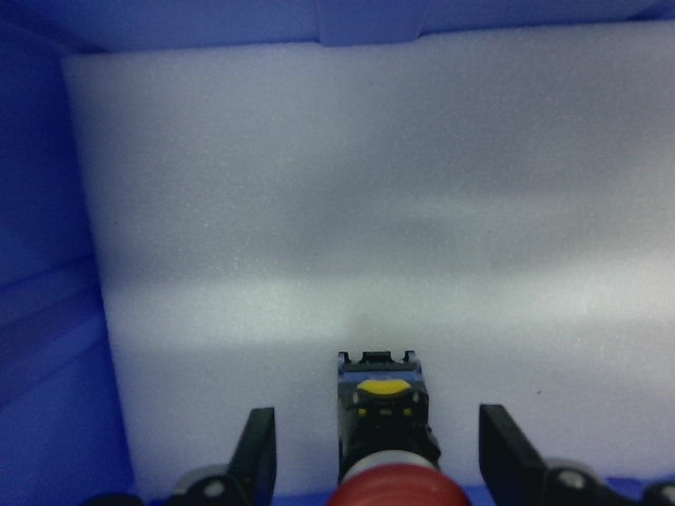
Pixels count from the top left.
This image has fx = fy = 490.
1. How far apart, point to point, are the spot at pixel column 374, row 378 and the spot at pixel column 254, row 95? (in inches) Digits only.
4.7
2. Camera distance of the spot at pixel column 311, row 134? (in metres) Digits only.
0.195
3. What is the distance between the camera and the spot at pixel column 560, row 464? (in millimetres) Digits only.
118
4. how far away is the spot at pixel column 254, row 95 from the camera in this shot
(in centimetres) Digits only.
19.2
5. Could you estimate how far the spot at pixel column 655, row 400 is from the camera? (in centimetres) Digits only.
21.5
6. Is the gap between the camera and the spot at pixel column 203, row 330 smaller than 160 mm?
Nope
